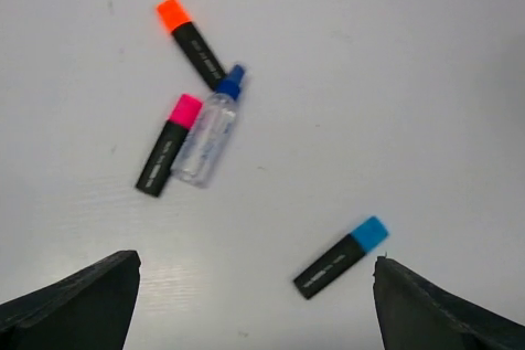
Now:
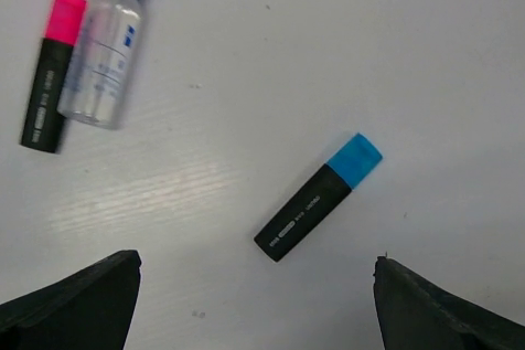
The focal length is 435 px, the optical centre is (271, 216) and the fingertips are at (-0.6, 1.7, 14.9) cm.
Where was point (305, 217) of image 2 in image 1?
[332, 268]
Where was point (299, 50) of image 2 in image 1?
[335, 156]
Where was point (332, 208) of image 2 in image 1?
[351, 264]
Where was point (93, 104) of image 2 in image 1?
[197, 167]
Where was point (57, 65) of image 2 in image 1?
[175, 139]
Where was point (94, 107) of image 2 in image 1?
[198, 169]
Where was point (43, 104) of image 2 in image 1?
[159, 162]
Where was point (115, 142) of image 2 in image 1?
[201, 197]
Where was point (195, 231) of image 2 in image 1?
[249, 268]
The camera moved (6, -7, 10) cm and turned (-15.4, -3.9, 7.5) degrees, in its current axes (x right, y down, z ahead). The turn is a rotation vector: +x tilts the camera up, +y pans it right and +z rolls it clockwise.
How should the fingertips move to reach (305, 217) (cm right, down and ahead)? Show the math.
In image 1: (332, 268)
Lens distortion: small
Corrected for the turn = (332, 268) rotated by (15.4, 3.9, -7.5) degrees = (362, 140)
Disparity in y = 140 − 217 = -77 px
Pixels from centre = 140 − 216 = -76 px
Depth = (focal length × move down − pixels from centre × move ahead) / disparity = (435 × (-7) − (-76) × 10) / (-77) = (-3045 − (-760)) / (-77) = -2285 / (-77) = 29.7 cm
Right of the camera = (x − centre x) × depth / focal length = (305 − 271) × 29.7 / 435 = 2.3 cm
Down from the camera = (y − centre y) × depth / focal length = (217 − 216) × 29.7 / 435 = 0.1 cm
Offset = (right, down, depth) − fingertips = (2.3, 0.1, 29.7) − (-0.6, 1.7, 14.9) = (2.9, -1.6, 14.8) cm
Is that point where the fingertips would close? no
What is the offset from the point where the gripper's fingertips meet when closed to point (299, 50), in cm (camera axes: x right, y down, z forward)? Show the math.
In image 1: (335, 156)
Lens distortion: small
Corrected for the turn = (335, 156) rotated by (15.4, 3.9, -7.5) degrees = (355, 17)
Disparity in x = 355 − 299 = 56 px
Pixels from centre = 355 − 271 = 84 px
Depth = (focal length × move right − pixels from centre × move ahead) / disparity = (435 × 6 − 84 × 10) / 56 = (2610 − 840) / 56 = 1770 / 56 = 31.6 cm
Right of the camera = (x − centre x) × depth / focal length = (299 − 271) × 31.6 / 435 = 2.0 cm
Down from the camera = (y − centre y) × depth / focal length = (50 − 216) × 31.6 / 435 = -12.1 cm
Offset = (right, down, depth) − fingertips = (2.0, -12.1, 31.6) − (-0.6, 1.7, 14.9) = (2.6, -13.8, 16.7) cm
Is that point where the fingertips would close? no
